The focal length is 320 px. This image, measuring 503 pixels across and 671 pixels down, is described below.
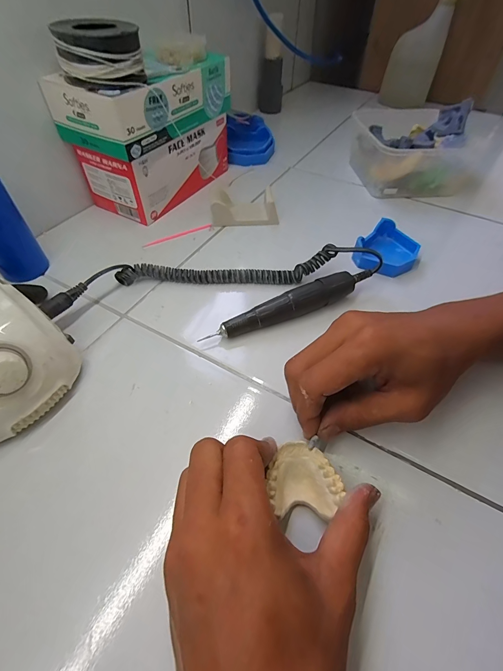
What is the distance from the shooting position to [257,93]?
672mm

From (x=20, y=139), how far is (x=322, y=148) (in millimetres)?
470

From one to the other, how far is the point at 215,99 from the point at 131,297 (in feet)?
0.973

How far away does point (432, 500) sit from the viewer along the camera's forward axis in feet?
0.731

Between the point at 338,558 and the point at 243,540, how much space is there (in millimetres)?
60

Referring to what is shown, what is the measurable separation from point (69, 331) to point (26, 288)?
72mm

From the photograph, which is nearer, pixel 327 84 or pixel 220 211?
pixel 220 211

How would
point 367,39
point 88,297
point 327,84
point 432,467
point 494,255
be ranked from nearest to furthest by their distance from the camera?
point 432,467 → point 88,297 → point 494,255 → point 367,39 → point 327,84

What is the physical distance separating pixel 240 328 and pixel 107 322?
138 millimetres

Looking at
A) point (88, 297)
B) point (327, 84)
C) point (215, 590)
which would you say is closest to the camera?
point (215, 590)

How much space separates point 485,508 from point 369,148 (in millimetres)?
462

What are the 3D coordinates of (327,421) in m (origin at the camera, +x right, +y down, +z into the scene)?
(0.055, 0.062, 0.229)

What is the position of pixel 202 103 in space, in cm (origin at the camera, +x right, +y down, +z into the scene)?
(-6.3, -29.7, 40.5)

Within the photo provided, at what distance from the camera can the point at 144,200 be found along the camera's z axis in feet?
1.319

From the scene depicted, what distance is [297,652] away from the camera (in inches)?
5.13

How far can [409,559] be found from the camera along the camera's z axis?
8.10 inches

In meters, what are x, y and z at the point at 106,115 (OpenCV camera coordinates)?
(-0.147, -0.223, 0.320)

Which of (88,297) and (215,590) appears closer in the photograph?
(215,590)

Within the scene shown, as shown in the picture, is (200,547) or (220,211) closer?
(200,547)

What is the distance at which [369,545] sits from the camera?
0.681ft

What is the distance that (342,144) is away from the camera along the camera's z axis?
0.553m

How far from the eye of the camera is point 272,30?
0.569 m

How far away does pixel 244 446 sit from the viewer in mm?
186
